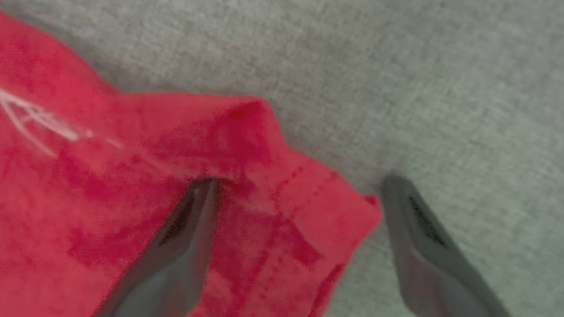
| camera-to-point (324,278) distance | 0.101 m |
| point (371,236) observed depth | 0.102 m |
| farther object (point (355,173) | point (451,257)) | point (355,173) |
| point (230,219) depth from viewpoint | 0.098 m |
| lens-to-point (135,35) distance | 0.089 m |
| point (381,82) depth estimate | 0.094 m |
